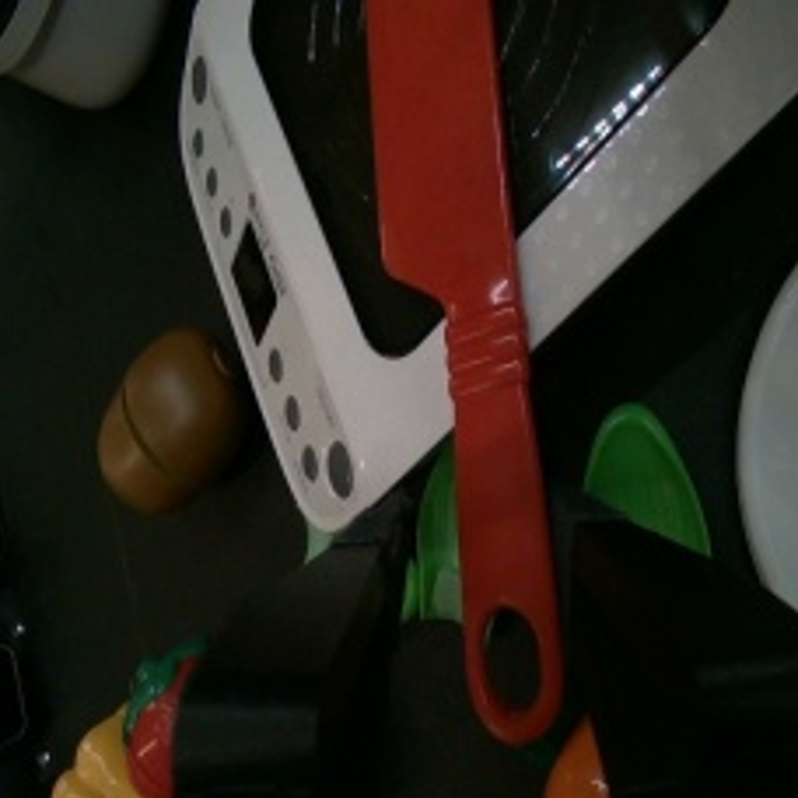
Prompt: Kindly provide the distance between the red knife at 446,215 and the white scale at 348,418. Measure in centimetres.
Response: 5.2 cm

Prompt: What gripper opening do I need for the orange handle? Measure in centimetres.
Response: 2.2 cm

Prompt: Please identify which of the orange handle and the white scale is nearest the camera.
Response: the orange handle

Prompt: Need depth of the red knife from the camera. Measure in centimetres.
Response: 14.1 cm

